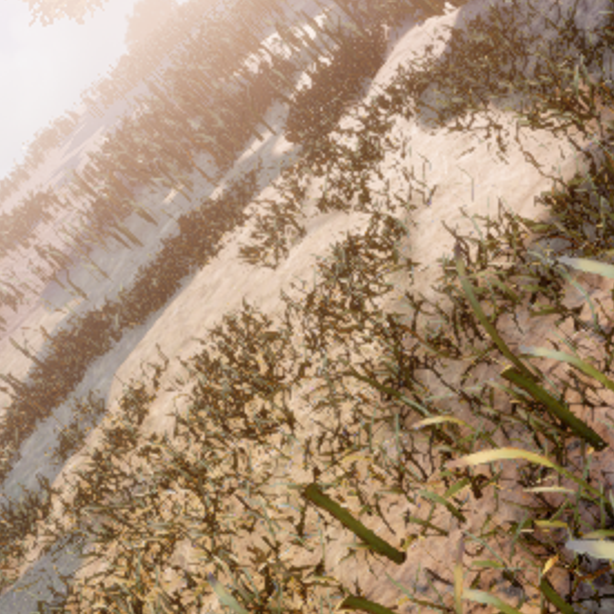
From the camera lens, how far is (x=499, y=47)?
317 inches

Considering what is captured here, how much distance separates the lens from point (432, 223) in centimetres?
693

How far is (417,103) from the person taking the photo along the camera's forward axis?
9127mm

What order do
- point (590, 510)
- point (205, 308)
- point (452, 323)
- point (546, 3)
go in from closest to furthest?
1. point (590, 510)
2. point (452, 323)
3. point (546, 3)
4. point (205, 308)

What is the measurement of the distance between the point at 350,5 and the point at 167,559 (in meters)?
12.8

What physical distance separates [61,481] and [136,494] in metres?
3.51

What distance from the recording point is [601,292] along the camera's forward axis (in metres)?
4.53

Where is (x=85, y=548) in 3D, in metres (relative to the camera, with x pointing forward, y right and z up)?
(8.28, -2.54, -2.71)

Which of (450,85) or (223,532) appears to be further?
(450,85)

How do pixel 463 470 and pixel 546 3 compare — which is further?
pixel 546 3

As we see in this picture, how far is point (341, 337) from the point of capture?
6880mm

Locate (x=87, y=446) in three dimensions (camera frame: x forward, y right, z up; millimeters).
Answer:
(10519, -3236, -1993)

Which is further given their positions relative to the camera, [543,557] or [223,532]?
[223,532]

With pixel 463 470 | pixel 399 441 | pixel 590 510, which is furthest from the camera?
pixel 399 441

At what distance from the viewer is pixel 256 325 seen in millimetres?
8342

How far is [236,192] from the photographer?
13.5 metres

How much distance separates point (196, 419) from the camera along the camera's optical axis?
777 cm

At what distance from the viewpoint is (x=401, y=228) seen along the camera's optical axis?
23.1 feet

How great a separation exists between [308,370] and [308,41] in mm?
11476

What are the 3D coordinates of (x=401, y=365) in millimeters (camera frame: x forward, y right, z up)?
(5175, 660, -396)

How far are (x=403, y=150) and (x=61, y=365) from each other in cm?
910

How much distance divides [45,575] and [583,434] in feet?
23.4

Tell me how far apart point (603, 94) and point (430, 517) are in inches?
152
